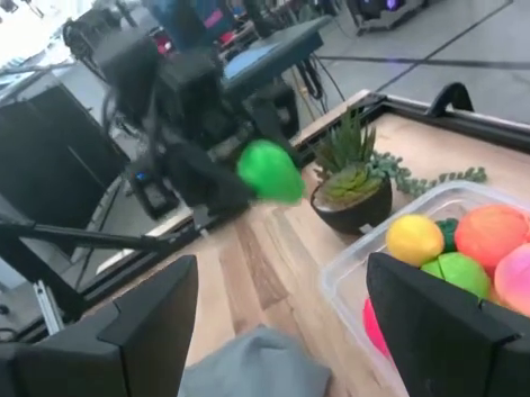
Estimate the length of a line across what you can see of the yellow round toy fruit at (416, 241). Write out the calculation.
Real size ~ 4.3 cm
Edge pixels: (395, 220), (432, 258)
Size in pixels = sqrt((432 - 395)**2 + (258 - 220)**2) = 53 px
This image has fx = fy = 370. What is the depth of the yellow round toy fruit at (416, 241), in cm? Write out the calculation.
Depth = focal length * real size / size in pixels = 370 * 4.3 / 53 = 30.0 cm
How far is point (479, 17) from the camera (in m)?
3.168
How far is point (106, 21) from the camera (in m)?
0.499
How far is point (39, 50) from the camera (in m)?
4.245
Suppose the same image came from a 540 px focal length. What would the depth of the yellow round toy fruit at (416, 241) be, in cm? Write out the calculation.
Depth = focal length * real size / size in pixels = 540 * 4.3 / 53 = 43.8 cm
